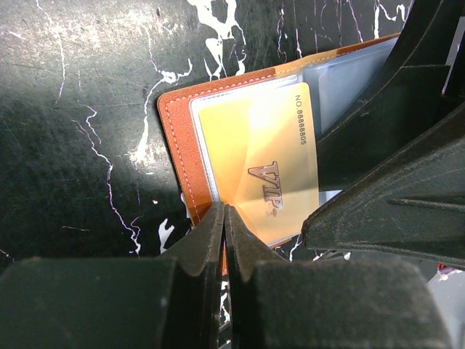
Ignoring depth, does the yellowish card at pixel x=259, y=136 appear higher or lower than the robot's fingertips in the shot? higher
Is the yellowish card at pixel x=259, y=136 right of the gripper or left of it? right
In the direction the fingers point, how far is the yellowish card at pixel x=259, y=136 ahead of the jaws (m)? about 0.023 metres
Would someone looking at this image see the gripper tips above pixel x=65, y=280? yes
